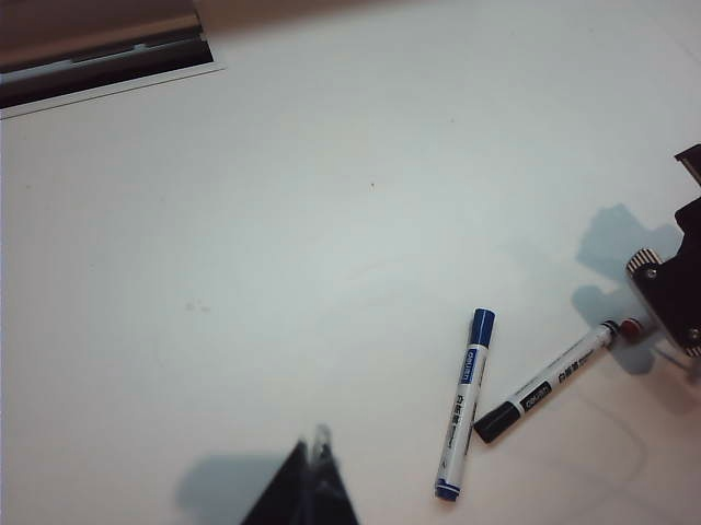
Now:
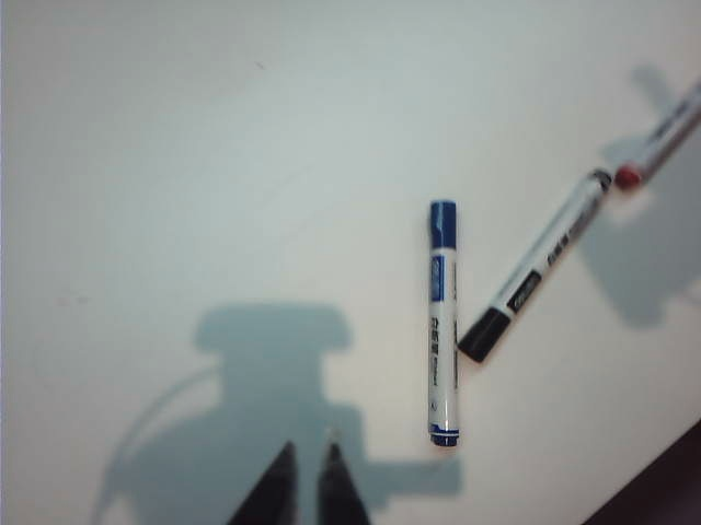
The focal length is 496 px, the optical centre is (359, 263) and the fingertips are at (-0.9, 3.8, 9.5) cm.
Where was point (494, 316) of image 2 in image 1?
[508, 408]
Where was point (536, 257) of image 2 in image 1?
[550, 373]
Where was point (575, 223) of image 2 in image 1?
[585, 355]
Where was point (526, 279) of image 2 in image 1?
[539, 387]
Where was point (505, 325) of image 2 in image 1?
[515, 418]
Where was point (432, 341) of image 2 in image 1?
[454, 413]
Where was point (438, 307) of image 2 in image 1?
[465, 388]
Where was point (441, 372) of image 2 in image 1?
[456, 438]
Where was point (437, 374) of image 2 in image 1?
[453, 439]
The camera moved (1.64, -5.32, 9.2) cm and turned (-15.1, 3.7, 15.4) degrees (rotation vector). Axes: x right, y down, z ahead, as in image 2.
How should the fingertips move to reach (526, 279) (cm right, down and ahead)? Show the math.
Same point in image 1: (539, 387)
Lens distortion: small
Corrected for the turn = (539, 387) rotated by (15.1, -3.7, -15.4) degrees = (509, 208)
Shift in y = 208 - 279 = -71 px
Pixels from centre = 208 - 263 = -55 px
Depth = (focal length * move down - pixels from centre * move ahead) / shift = (496 * (-5.32) - (-55) * 9.2) / (-71) = (-2638.72 - (-506)) / (-71) = -2132.72 / (-71) = 30.0 cm
Right of the camera = (x - centre x) * depth / focal length = (526 - 359) * 30.0 / 496 = 10.1 cm
Down from the camera = (y - centre y) * depth / focal length = (279 - 263) * 30.0 / 496 = 1.0 cm
Offset = (right, down, depth) - fingertips = (10.1, 1.0, 30.0) - (-0.9, 3.8, 9.5) = (11.0, -2.8, 20.5) cm
If I closed now, would that point be between the fingertips? no
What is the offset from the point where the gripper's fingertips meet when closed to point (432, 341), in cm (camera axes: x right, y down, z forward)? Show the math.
Same point in image 1: (454, 413)
Lens distortion: small
Corrected for the turn = (454, 413) rotated by (15.1, -3.7, -15.4) degrees = (436, 254)
Shift in y = 254 - 341 = -87 px
Pixels from centre = 254 - 263 = -9 px
Depth = (focal length * move down - pixels from centre * move ahead) / shift = (496 * (-5.32) - (-9) * 9.2) / (-87) = (-2638.72 - (-82.8)) / (-87) = -2555.92 / (-87) = 29.4 cm
Right of the camera = (x - centre x) * depth / focal length = (432 - 359) * 29.4 / 496 = 4.3 cm
Down from the camera = (y - centre y) * depth / focal length = (341 - 263) * 29.4 / 496 = 4.6 cm
Offset = (right, down, depth) - fingertips = (4.3, 4.6, 29.4) - (-0.9, 3.8, 9.5) = (5.2, 0.8, 19.9) cm
If I closed now, would that point be between the fingertips? no
